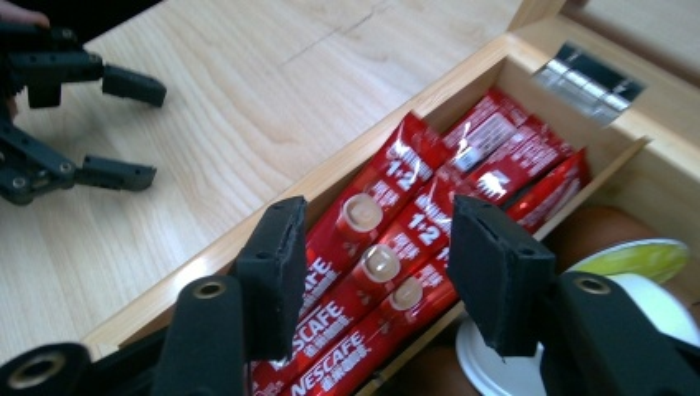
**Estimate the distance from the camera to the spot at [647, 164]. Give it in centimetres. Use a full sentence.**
The camera sees the spot at [647, 164] at a depth of 14.4 cm.

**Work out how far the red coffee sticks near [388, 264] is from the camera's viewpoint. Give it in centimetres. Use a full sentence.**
Measured from the camera, the red coffee sticks near [388, 264] are 14.5 cm away.

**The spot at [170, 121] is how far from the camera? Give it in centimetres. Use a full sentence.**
Seen from the camera, the spot at [170, 121] lies at a depth of 27.3 cm.

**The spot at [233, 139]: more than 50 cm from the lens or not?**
nope

